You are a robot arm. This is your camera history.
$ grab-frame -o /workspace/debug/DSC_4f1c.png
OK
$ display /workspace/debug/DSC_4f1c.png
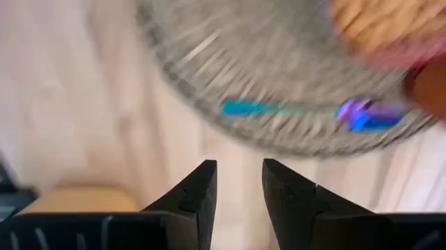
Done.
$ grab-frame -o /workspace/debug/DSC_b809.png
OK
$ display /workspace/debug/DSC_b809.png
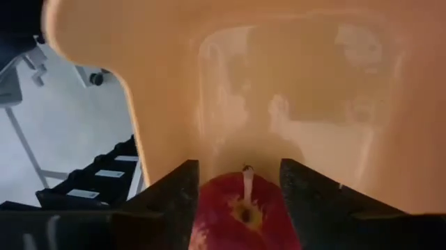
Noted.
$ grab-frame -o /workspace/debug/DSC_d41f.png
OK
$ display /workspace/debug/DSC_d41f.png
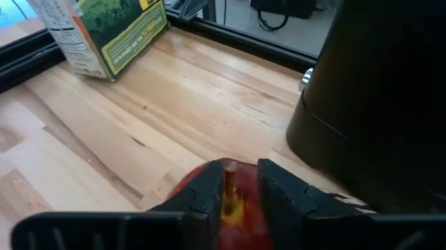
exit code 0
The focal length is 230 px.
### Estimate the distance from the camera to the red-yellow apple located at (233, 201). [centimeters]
10.0 cm

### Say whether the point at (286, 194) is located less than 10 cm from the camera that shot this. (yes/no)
Yes

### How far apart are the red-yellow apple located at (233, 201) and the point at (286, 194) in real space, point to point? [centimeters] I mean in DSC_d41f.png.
3.4 cm

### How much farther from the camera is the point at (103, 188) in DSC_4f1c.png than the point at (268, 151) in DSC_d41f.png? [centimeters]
5.4 cm

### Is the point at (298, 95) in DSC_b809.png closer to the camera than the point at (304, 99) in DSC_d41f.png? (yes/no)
Yes

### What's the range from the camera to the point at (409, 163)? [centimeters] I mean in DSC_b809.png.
12.0 cm

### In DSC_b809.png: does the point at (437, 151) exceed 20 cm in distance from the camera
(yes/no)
No

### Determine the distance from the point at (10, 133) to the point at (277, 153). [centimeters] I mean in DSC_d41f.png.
29.2 cm

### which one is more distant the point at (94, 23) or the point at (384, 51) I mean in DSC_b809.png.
The point at (384, 51)

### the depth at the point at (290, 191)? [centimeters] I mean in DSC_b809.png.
9.5 cm

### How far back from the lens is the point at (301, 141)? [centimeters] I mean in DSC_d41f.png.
20.7 cm

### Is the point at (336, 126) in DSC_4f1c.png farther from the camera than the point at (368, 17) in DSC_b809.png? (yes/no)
Yes

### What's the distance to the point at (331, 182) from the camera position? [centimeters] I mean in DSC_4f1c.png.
27.1 cm

